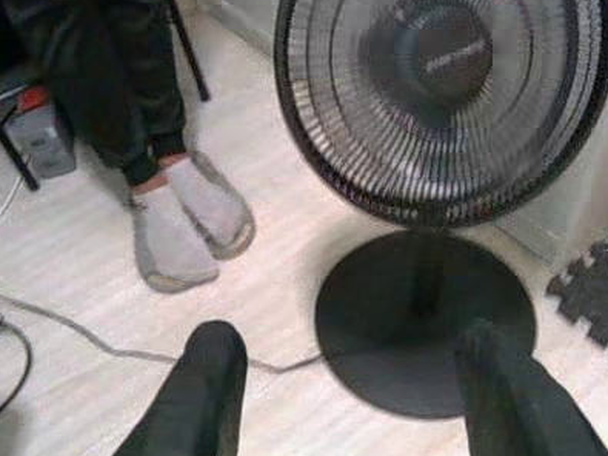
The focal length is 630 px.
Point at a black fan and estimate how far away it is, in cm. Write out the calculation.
Pixel: (447, 31)
Edge pixels: (302, 149), (577, 149)
Size in pixels = 577 − 302 = 275 px
True size ≈ 26.7 cm
Distance from the camera = focal length × true size / size in pixels = 630 × 26.7 / 275 = 61.2 cm
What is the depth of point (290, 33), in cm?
53.7
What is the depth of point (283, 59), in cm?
54.0
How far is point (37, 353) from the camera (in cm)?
96.1
